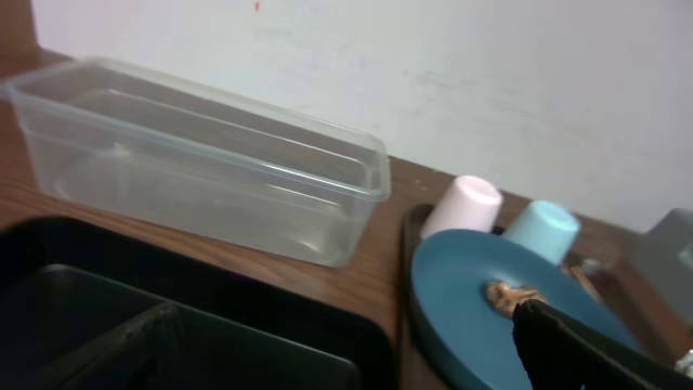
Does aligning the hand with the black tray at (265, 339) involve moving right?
no

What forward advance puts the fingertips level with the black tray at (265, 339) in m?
0.117 meters

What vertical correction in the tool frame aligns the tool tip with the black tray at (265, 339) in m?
down by 0.139 meters

